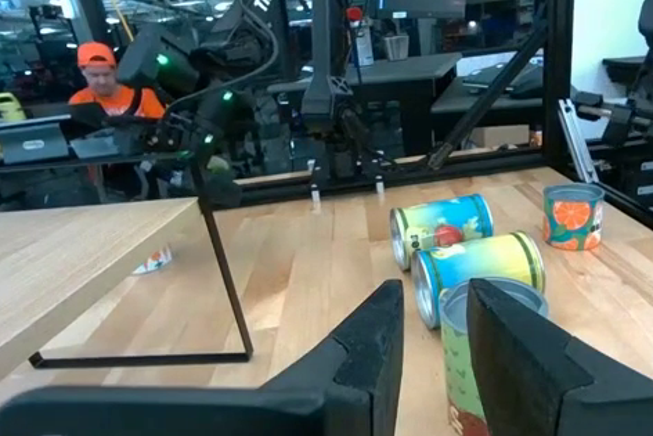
To be in line with the can @ (435, 224), the fingertips should slide 0.034m right.
